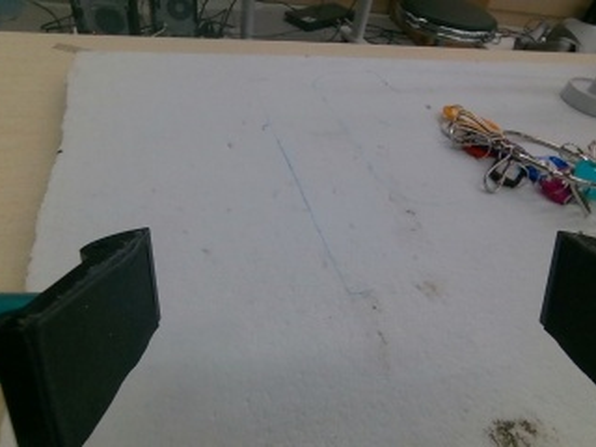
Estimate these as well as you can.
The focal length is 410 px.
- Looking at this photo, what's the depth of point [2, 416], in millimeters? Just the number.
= 142
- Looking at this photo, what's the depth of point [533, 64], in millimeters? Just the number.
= 462
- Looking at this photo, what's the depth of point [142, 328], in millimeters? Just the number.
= 82
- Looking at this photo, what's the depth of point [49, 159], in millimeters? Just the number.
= 259
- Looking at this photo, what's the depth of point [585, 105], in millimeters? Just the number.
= 380
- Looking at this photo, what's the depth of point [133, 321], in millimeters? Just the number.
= 79
